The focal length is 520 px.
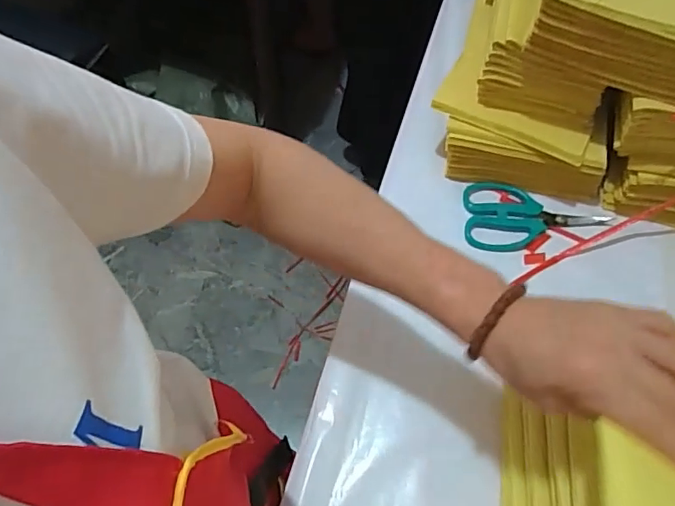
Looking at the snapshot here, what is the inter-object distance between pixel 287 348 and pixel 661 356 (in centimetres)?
120.4

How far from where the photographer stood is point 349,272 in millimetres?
351

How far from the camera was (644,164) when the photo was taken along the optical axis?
521mm

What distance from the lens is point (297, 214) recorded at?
342 millimetres

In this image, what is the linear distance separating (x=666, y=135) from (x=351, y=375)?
368 mm

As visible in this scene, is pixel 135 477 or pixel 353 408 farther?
pixel 353 408

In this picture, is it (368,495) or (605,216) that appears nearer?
(368,495)

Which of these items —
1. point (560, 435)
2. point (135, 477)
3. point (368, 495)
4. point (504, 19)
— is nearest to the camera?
point (135, 477)

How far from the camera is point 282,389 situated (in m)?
1.390

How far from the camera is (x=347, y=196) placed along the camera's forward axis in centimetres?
34.0

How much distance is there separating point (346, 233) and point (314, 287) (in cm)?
121.6

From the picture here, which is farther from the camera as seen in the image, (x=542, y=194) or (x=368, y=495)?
(x=542, y=194)

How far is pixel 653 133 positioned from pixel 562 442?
12.02 inches

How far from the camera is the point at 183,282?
1.523m

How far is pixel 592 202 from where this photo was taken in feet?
1.875

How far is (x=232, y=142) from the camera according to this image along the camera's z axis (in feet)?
1.092

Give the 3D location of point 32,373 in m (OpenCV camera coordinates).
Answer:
(-0.101, 0.040, 0.171)

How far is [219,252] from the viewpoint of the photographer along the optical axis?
1.580 m

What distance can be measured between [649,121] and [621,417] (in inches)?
12.80

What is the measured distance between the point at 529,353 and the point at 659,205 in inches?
13.55

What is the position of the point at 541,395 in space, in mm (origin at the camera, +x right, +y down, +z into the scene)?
(113, 79, 288)

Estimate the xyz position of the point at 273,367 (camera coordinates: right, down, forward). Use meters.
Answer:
(-0.174, 0.309, 1.401)

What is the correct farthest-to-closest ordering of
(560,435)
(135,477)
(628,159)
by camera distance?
(628,159)
(560,435)
(135,477)
